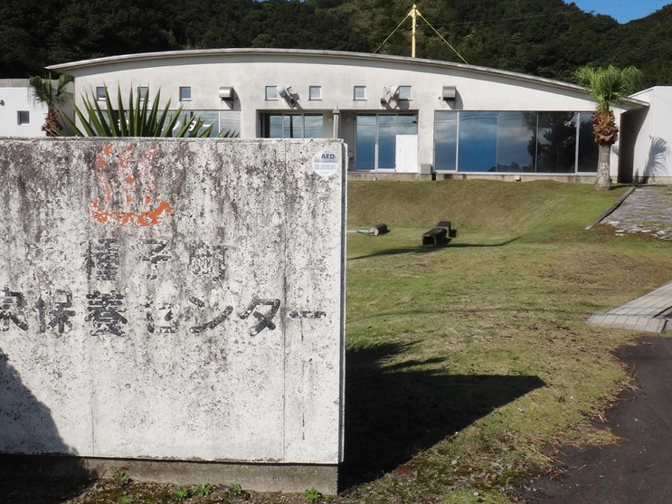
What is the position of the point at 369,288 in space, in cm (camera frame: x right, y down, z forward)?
(57, 62, 1195)

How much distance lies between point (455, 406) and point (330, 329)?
79.8 inches

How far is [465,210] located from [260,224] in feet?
76.4

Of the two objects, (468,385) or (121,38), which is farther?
(121,38)

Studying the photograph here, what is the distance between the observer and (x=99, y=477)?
4054 mm

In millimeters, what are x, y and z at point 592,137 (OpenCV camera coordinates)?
(10596, -4744, 28787)

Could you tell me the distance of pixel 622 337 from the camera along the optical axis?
7720mm

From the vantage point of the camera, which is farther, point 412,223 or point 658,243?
point 412,223

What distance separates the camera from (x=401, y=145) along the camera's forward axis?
1238 inches

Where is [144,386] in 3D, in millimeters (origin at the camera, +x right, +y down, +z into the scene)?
(-1069, 750, 3914)

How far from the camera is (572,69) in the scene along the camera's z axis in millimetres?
55937

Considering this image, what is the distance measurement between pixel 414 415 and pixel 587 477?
1367 millimetres

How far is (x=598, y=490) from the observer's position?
410 cm

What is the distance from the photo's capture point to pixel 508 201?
26149 mm

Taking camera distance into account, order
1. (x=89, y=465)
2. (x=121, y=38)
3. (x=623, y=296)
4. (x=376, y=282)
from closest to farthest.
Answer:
(x=89, y=465), (x=623, y=296), (x=376, y=282), (x=121, y=38)

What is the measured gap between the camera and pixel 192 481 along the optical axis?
3.99 meters

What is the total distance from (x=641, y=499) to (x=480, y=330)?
12.5ft

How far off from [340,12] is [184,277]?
79.0m

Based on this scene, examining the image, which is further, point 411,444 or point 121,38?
point 121,38

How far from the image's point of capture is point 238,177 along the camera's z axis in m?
3.77

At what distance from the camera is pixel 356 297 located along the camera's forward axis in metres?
11.3

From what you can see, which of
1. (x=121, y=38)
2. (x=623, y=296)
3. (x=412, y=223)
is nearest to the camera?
(x=623, y=296)

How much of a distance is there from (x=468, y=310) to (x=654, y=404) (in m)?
3.63
